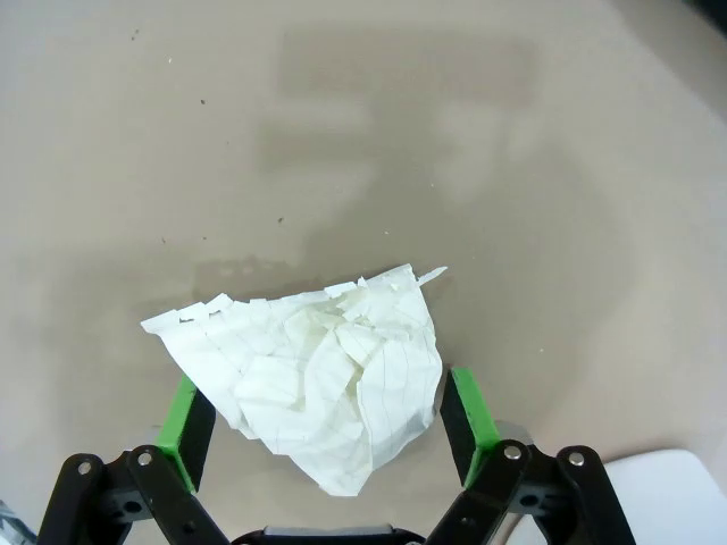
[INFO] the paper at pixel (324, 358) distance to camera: 11.0 cm
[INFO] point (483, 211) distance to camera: 12.3 cm
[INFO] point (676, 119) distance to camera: 10.7 cm
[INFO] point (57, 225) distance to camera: 12.8 cm
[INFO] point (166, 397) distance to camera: 15.6 cm
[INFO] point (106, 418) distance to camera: 16.5 cm
